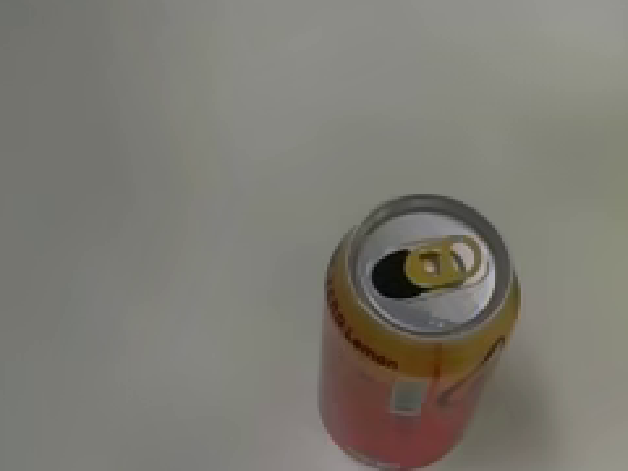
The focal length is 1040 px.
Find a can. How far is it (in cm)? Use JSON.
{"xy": [417, 367], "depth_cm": 33.4}
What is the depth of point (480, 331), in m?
0.33
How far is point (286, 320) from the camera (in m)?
0.46
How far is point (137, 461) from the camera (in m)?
0.42
